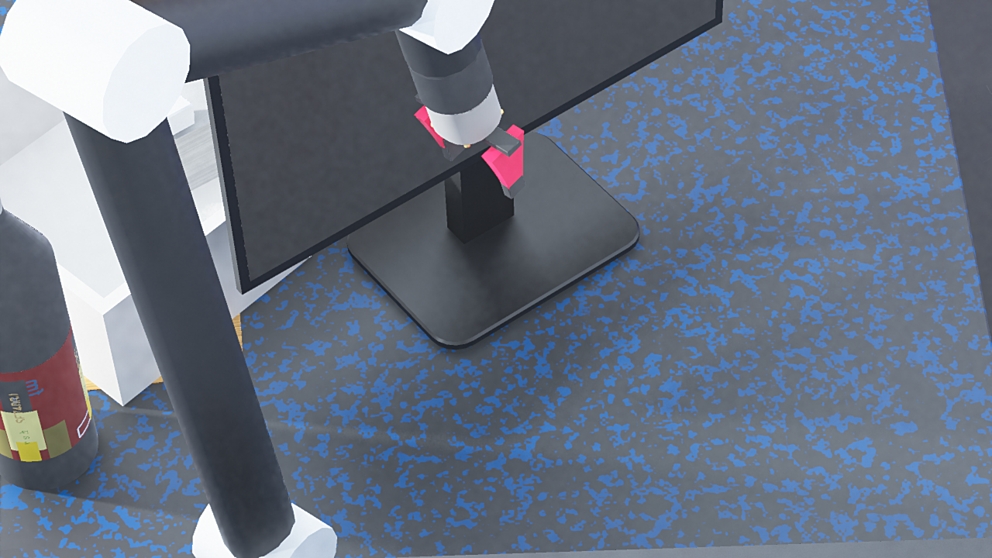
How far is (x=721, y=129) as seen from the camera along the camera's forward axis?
7.847 ft

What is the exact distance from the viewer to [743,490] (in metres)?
2.130

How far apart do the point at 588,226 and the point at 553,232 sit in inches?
1.23

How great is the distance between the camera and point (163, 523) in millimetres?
2125

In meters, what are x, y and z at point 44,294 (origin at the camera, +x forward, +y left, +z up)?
(1.993, 0.343, -0.012)

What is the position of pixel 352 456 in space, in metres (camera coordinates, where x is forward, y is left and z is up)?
(2.164, 0.118, -0.146)

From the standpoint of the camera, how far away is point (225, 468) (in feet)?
5.971

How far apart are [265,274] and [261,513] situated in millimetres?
305

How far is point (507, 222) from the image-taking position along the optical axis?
2.312 m

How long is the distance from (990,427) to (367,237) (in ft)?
1.844

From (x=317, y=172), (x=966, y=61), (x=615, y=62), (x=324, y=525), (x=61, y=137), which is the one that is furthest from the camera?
(x=966, y=61)

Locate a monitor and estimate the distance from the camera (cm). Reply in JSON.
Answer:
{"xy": [373, 156], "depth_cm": 212.0}

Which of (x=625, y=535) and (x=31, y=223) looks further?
(x=31, y=223)

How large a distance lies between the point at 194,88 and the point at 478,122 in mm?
510

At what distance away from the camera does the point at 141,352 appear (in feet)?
7.157

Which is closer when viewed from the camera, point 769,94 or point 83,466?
point 83,466

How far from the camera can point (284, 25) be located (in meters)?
1.617

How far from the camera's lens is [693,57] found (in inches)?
96.53
